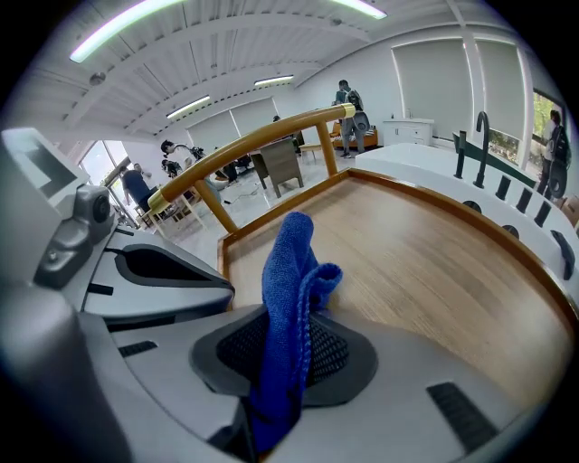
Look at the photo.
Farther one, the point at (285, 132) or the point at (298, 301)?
point at (285, 132)

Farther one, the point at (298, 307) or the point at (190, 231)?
point at (190, 231)

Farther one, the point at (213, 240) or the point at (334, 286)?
point at (213, 240)

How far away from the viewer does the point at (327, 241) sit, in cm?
15.5

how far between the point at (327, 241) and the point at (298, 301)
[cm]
8.7

